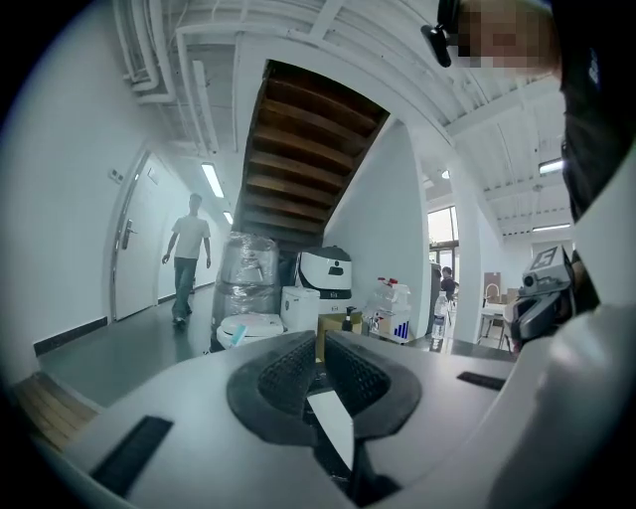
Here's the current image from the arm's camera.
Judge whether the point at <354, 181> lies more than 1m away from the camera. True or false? true
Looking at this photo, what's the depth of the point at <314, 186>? ~185.0cm
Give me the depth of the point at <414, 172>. ~104.6cm
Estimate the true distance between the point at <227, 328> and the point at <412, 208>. ~159.6cm
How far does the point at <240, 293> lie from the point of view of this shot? ~112.8cm
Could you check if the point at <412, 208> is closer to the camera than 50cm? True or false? false
